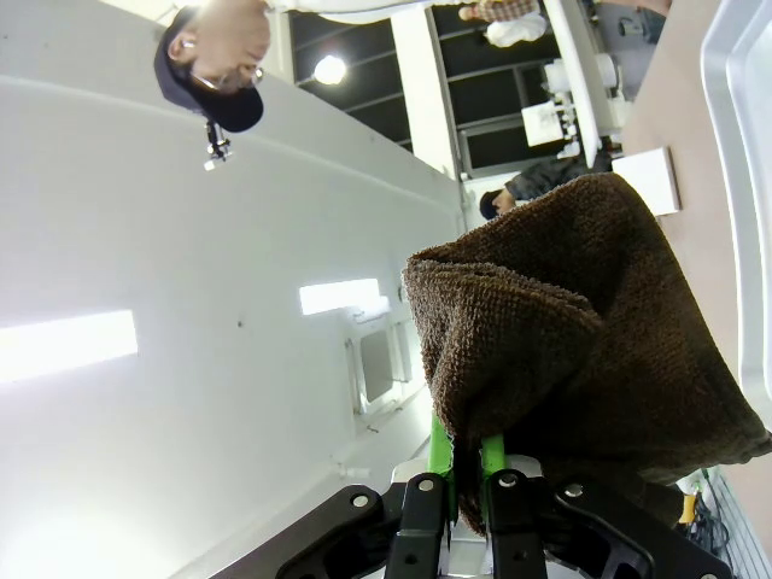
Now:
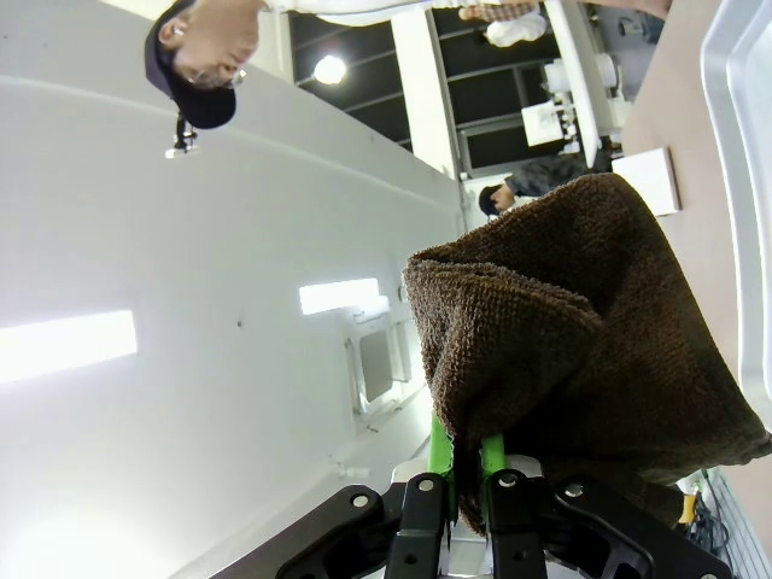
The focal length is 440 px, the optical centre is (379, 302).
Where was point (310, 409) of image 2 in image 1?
[310, 409]
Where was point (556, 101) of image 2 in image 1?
[556, 102]
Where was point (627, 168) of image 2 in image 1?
[627, 168]
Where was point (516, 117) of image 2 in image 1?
[517, 117]
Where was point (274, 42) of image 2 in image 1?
[275, 43]
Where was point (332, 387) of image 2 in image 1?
[332, 388]
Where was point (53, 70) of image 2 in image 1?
[53, 70]
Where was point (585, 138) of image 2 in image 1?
[585, 138]
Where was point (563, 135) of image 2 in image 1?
[564, 135]
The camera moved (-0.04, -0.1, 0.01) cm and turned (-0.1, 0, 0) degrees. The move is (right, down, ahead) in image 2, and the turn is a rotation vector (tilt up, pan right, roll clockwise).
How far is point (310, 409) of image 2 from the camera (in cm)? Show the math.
In image 1: (310, 409)
Lens distortion: small
With the camera's turn undone = (310, 409) rotated by (0.1, 0, 0) degrees = (310, 408)
Parallax in y = 408 - 409 = -1 px, too small to triangulate
Estimated depth ~ 263.1 cm
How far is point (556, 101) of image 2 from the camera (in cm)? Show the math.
In image 1: (556, 102)
Lens distortion: too large to triangulate
Estimated depth ~ 456.0 cm
